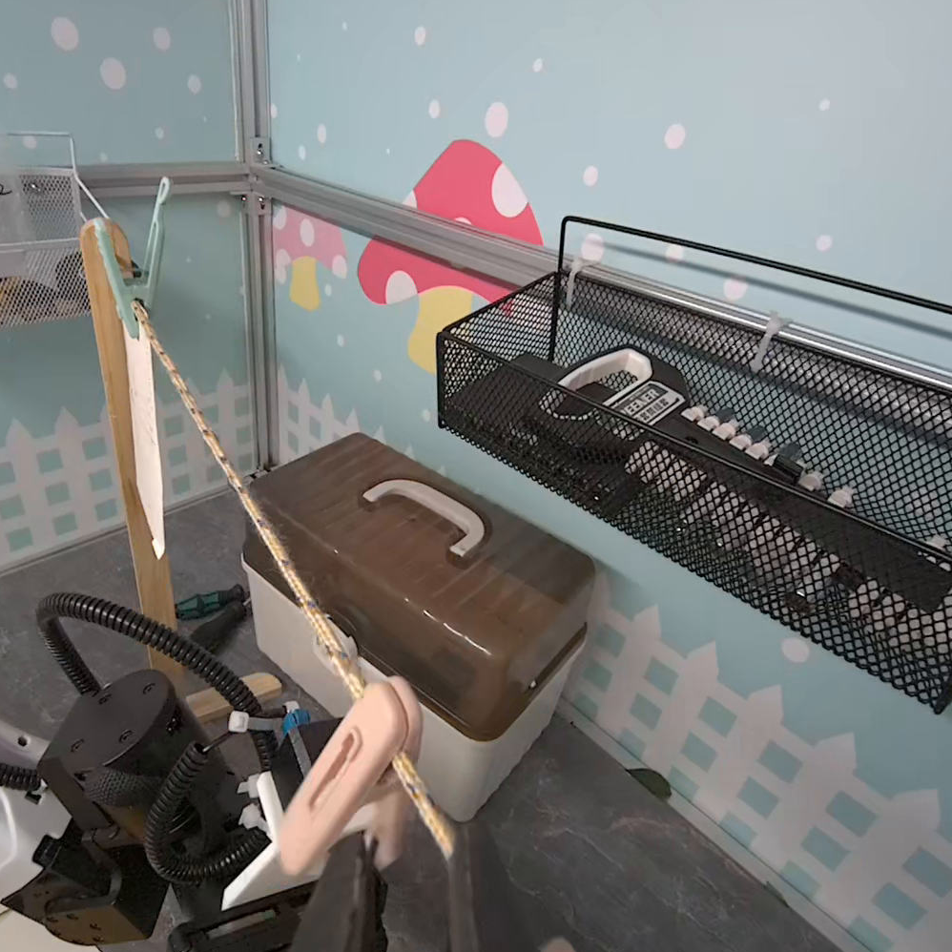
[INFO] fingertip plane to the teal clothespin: 29.3 cm.
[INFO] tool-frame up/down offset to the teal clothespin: Up 3.8 cm.
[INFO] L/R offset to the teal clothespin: Left 14.9 cm.
